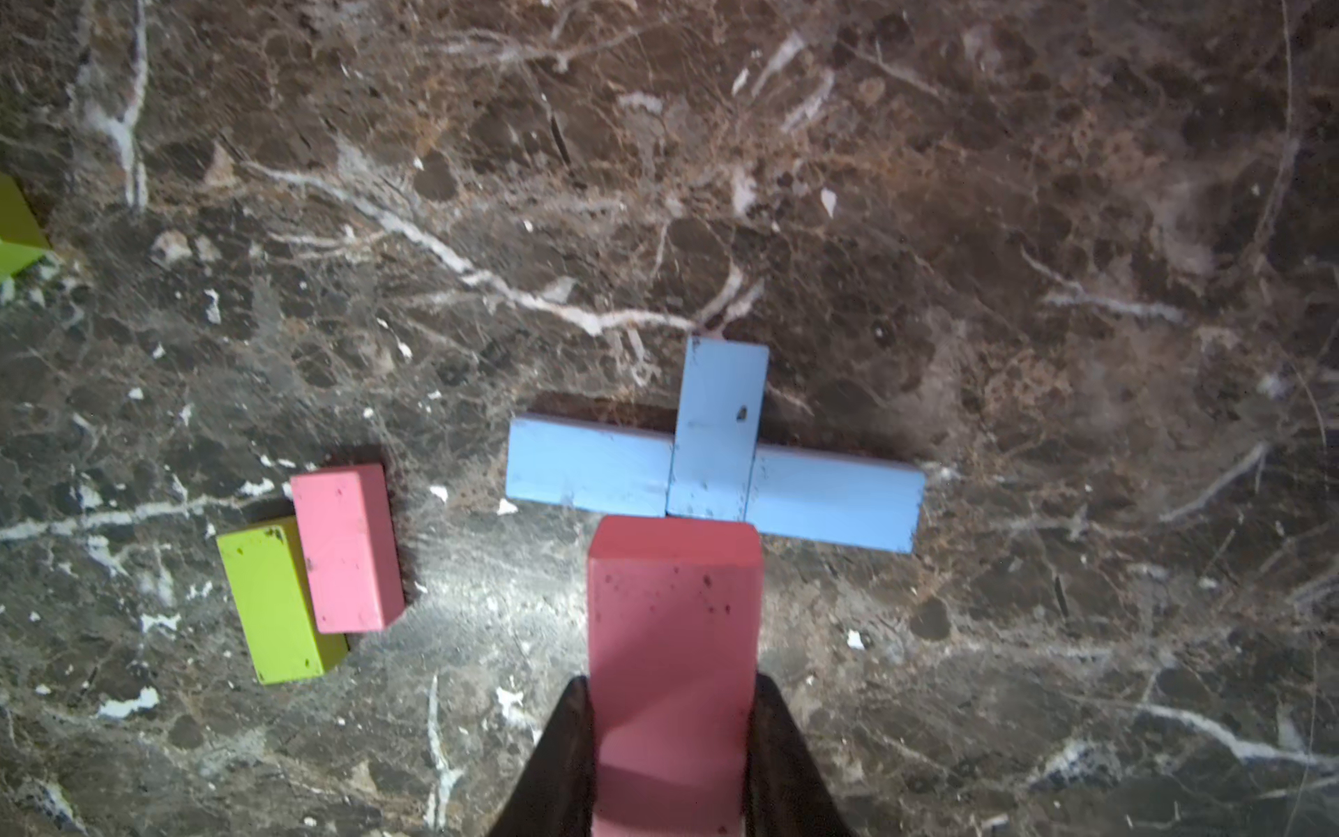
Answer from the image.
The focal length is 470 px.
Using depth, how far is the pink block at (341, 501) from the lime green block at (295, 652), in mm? 63 mm
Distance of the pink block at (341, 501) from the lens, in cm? 17.9 cm
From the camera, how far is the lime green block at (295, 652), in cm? 18.8 cm
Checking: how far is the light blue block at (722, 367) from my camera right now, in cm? 16.3 cm
